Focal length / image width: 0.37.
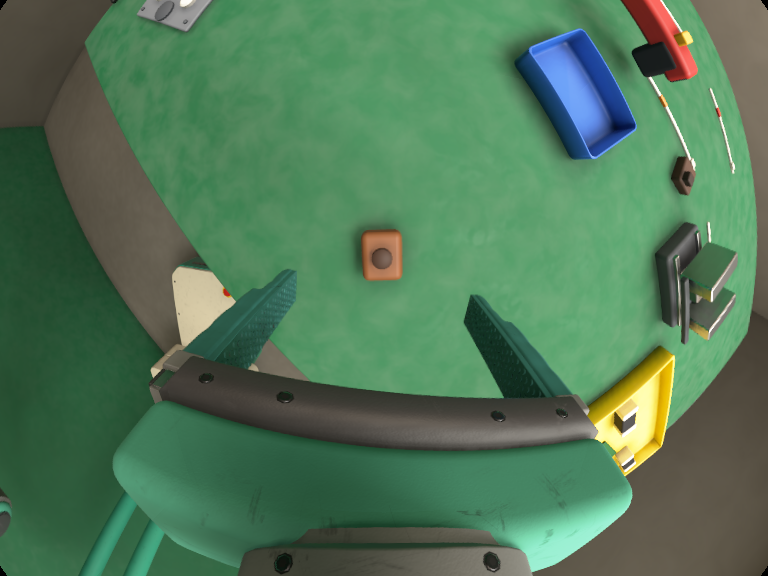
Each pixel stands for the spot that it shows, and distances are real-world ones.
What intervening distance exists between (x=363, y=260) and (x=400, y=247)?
0.046 m

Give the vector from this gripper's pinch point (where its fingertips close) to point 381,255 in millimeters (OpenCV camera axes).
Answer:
(-2, -43, 109)

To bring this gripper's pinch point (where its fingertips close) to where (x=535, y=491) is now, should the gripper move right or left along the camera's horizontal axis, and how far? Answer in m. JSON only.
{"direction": "right", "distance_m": 0.034}

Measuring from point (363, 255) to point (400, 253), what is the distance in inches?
1.70

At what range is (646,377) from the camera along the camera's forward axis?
0.398 m

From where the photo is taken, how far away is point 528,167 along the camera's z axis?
0.317 metres

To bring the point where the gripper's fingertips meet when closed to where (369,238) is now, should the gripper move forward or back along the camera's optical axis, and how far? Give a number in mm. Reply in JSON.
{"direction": "forward", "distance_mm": 114}

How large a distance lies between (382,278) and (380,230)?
0.057 metres

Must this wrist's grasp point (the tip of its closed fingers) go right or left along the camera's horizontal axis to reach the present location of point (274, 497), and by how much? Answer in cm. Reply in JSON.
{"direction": "left", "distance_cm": 1.9}

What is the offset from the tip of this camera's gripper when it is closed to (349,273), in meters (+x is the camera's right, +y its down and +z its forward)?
(-0.044, -0.026, 0.159)

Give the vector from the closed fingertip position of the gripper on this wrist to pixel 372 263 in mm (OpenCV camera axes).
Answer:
(-12, -35, 116)

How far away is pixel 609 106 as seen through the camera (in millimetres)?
264

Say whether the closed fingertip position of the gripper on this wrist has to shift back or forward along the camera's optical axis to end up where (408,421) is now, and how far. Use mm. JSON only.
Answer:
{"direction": "back", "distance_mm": 142}

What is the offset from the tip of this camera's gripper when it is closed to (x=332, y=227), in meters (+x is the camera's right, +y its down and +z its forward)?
(-0.063, -0.082, 0.139)

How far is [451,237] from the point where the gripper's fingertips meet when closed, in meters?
0.182

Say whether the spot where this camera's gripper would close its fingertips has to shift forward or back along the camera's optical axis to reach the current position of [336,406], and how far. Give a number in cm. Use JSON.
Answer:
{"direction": "back", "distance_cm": 14.0}

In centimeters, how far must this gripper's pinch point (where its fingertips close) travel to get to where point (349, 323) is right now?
19.5

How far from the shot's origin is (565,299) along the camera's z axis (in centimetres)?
38.2

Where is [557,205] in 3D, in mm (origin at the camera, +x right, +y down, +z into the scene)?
(240, -114, 333)

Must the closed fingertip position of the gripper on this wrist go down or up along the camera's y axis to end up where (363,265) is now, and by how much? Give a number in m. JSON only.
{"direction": "up", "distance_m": 0.034}
